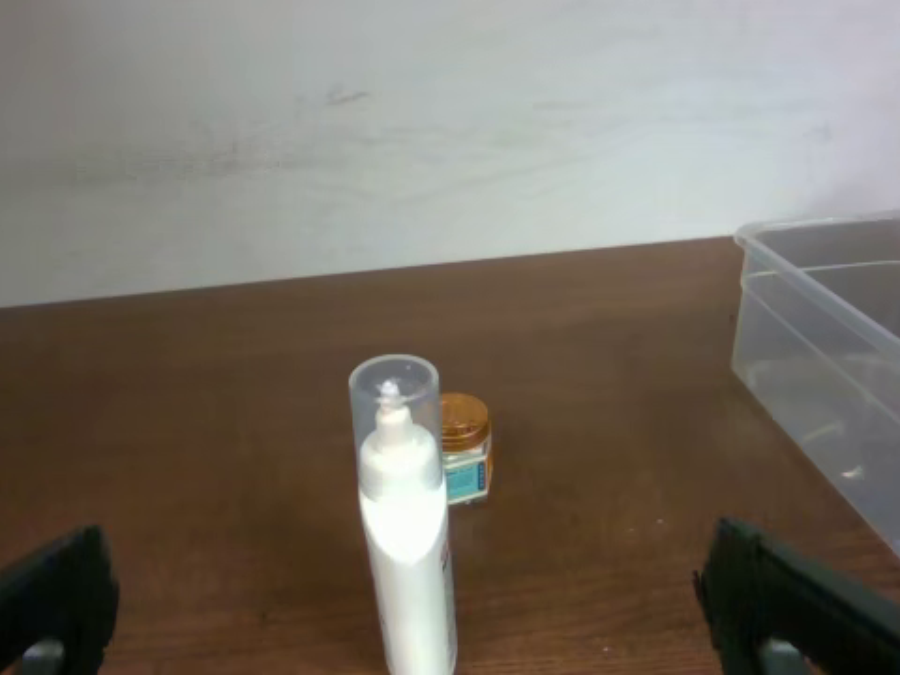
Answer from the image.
direction to move the small jar to reach the container at (x=872, y=345), left or right: right
Since the container at (x=872, y=345) won't move, the bottle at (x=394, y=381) must go to the right in the image to meet it.
Against the bottle, in depth from the camera, the small jar is farther.
